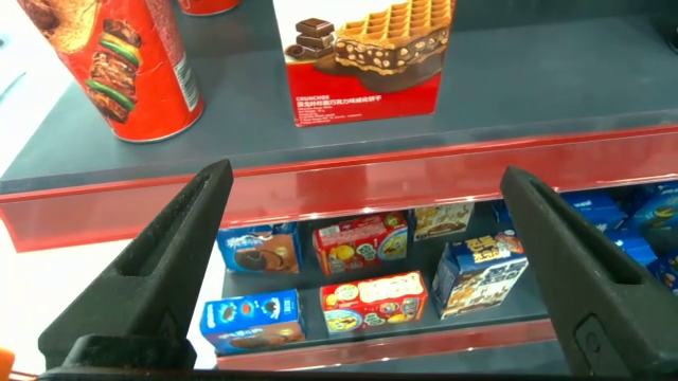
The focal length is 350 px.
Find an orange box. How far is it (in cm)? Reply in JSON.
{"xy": [368, 303], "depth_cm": 46.0}
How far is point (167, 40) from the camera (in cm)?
19.6
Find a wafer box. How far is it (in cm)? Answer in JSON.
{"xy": [366, 47], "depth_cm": 18.7}
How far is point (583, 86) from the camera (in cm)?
24.0
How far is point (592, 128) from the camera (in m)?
0.217
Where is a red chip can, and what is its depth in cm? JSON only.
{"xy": [113, 38], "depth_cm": 18.1}
